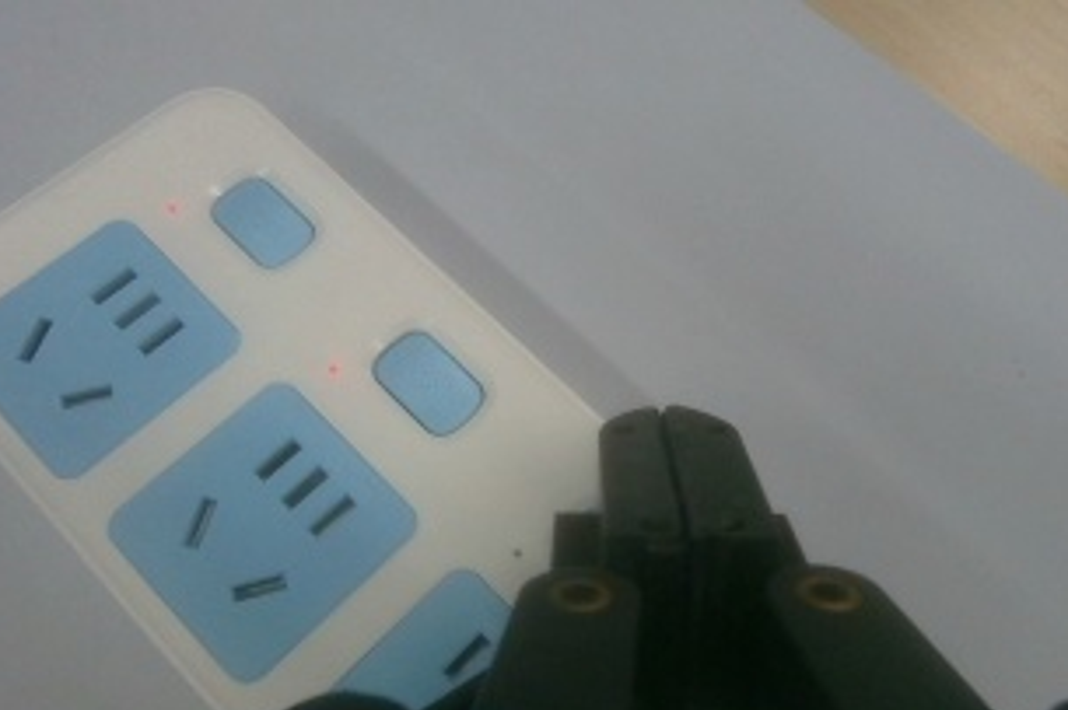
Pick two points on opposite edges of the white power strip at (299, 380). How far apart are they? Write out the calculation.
Physical size ≈ 7.0 cm
Endpoints: (89, 564), (432, 265)
Size in the image = √((432 - 89)² + (564 - 265)²) = 455 px
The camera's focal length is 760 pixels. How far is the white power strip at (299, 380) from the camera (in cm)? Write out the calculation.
Distance = focal length × physical size / size in the image = 760 × 7.0 / 455 = 11.7 cm
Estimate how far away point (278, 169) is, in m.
0.135
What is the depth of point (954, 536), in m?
0.152
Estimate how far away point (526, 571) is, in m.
0.115
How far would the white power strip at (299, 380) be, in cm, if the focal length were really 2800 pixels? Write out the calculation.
Distance = focal length × physical size / size in the image = 2800 × 7.0 / 455 = 43.1 cm
